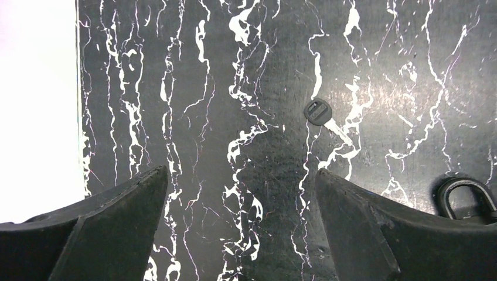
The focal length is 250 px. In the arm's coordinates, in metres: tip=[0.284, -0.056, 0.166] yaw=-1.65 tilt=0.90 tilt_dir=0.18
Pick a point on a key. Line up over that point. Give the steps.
Key: pixel (318, 112)
Spot straight below the gripper: (281, 155)
Error right in the picture ≈ 0.040 m
Error up in the picture ≈ 0.048 m
Picture right, in the arm's axes = (cos(yaw), sin(yaw)) = (cos(-1.65), sin(-1.65)) = (-0.079, -0.997)
Picture up, in the arm's axes = (-sin(yaw), cos(yaw)) = (0.997, -0.079)
Move = error right × picture right + error up × picture up = 0.040 × (-0.079, -0.997) + 0.048 × (0.997, -0.079) = (0.045, -0.044) m
Target = tip + move = (0.284, -0.056) + (0.045, -0.044) = (0.329, -0.100) m
Length of the move = √(0.045² + (-0.044)²) = 0.063 m
Already lined up (within 0.02 m)? 0.063 ≥ 0.02, so no
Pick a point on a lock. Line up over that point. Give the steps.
Lock: pixel (479, 188)
Spot straight below the gripper: (281, 155)
Error right in the picture ≈ 0.185 m
Error up in the picture ≈ -0.025 m
Picture right, in the arm's axes = (cos(yaw), sin(yaw)) = (cos(-1.65), sin(-1.65)) = (-0.079, -0.997)
Picture up, in the arm's axes = (-sin(yaw), cos(yaw)) = (0.997, -0.079)
Move = error right × picture right + error up × picture up = 0.185 × (-0.079, -0.997) + (-0.025) × (0.997, -0.079) = (-0.040, -0.182) m
Target = tip + move = (0.284, -0.056) + (-0.040, -0.182) = (0.244, -0.238) m
Length of the move = √((-0.040)² + (-0.182)²) = 0.186 m
Already lined up (within 0.02 m)? 0.186 ≥ 0.02, so no
